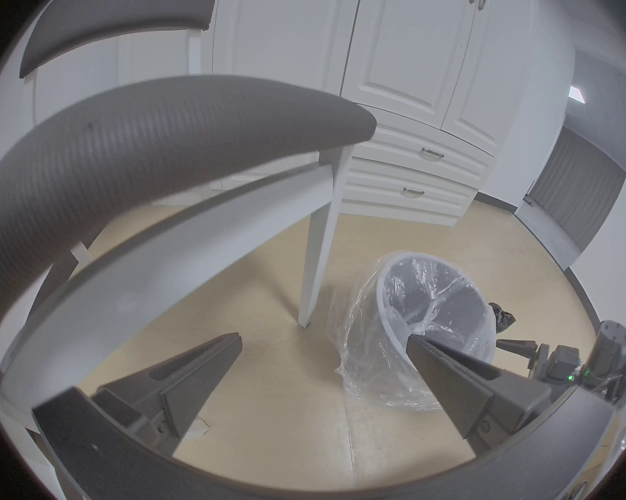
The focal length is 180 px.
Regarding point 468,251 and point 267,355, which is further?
point 468,251

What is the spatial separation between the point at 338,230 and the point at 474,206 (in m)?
1.473

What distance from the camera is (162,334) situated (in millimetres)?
354

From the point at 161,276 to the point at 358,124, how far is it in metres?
0.144

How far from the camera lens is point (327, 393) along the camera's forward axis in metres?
0.327

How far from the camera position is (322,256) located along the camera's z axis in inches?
9.95

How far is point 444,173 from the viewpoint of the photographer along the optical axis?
24.89 inches

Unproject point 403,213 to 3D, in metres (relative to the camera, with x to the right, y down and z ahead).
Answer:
(0.437, -0.177, 0.816)

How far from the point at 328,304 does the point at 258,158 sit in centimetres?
46.6

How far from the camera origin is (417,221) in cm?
85.3

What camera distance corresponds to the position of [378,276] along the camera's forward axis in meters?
0.263

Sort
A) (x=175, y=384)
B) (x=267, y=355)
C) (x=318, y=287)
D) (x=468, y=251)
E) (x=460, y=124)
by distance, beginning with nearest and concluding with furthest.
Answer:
(x=175, y=384), (x=318, y=287), (x=267, y=355), (x=460, y=124), (x=468, y=251)

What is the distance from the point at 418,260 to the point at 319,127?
302mm

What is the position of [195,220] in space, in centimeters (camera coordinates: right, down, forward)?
(-5.6, -1.4, 7.7)

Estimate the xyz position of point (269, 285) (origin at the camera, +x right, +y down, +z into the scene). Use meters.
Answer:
(-0.123, 0.100, 0.504)

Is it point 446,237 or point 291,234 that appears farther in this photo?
point 446,237

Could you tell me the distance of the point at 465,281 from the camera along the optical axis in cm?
27.6

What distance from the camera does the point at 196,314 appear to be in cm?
41.0

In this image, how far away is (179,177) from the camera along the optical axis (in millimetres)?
42

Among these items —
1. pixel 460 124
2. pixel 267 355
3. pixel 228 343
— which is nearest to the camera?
pixel 228 343

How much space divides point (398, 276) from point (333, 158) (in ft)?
0.749

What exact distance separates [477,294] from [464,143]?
2.184 feet
